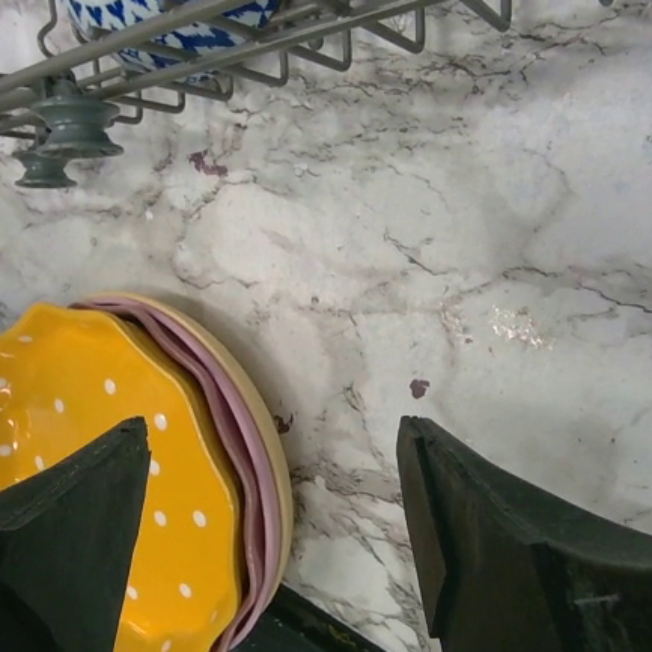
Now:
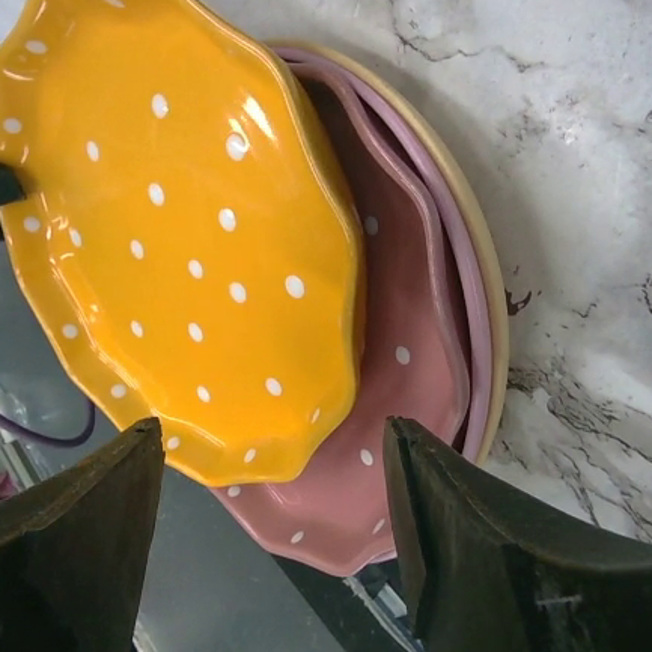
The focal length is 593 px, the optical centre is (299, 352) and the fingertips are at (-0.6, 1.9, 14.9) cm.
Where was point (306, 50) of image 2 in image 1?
[120, 297]
